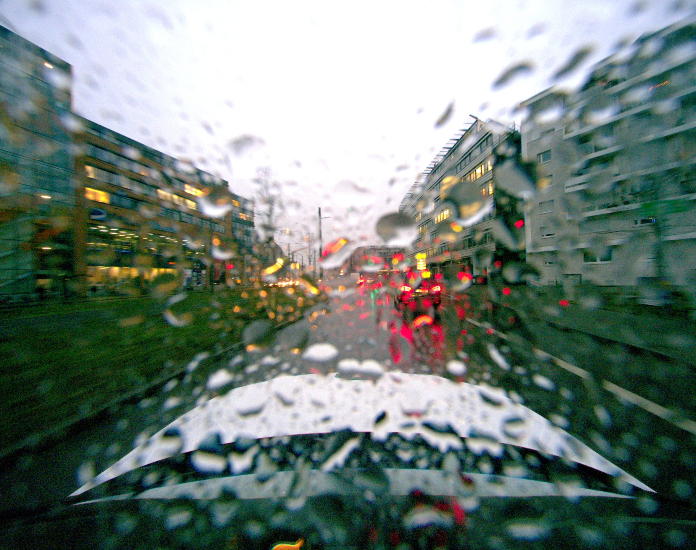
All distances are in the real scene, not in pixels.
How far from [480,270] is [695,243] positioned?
22382 millimetres

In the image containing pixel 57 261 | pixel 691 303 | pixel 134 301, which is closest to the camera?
pixel 691 303

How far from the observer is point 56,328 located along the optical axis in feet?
28.5

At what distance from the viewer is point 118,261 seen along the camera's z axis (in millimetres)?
40664

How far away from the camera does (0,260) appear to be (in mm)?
28481

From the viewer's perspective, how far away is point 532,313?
963 cm

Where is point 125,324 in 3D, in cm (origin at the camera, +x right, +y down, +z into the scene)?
(-815, 180, 933)

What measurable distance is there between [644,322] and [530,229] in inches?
1062

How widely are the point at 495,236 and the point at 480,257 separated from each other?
7.95m

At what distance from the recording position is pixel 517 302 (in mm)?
13274

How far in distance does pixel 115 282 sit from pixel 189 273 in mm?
13926

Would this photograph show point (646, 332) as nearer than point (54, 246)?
Yes

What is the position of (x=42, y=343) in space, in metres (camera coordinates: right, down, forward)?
(-7.80, 1.73, 6.55)

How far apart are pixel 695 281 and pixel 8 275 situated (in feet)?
172

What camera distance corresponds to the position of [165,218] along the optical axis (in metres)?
48.6

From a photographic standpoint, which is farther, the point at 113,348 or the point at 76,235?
the point at 76,235

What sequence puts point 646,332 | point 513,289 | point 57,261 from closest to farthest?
1. point 646,332
2. point 513,289
3. point 57,261

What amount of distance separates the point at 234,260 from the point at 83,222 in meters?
22.6

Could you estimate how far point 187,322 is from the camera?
30.3 feet

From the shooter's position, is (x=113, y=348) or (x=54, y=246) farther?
(x=54, y=246)

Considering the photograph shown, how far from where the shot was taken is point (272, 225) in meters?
10.5

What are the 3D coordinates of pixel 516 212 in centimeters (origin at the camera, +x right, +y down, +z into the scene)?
(2196, -805, 3489)

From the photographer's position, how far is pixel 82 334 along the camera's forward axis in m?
7.56
